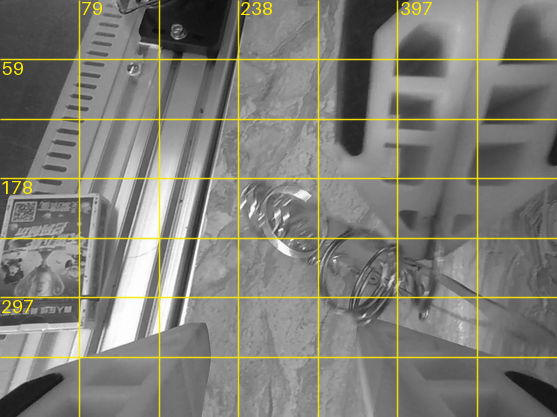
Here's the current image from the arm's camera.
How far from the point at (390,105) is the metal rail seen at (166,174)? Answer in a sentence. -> My estimate is 0.217 metres.
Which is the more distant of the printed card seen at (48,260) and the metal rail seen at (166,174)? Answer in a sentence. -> My answer is the metal rail.
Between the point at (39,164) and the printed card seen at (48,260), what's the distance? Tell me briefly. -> ~0.086 metres
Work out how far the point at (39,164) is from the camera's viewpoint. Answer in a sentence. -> It's roughly 0.258 metres from the lens.
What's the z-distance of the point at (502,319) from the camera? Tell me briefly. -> About 0.242 metres.
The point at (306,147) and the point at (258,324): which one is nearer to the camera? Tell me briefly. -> Going with the point at (258,324).
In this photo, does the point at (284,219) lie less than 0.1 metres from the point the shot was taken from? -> No.
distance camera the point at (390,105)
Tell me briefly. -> Looks like 0.077 metres.
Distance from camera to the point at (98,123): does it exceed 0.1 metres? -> Yes.
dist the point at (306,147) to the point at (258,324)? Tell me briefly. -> Estimated: 0.141 metres.
